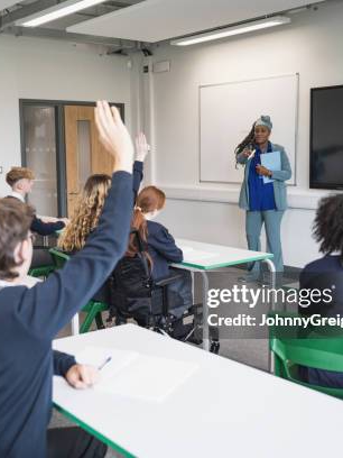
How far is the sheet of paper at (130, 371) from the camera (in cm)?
183.1
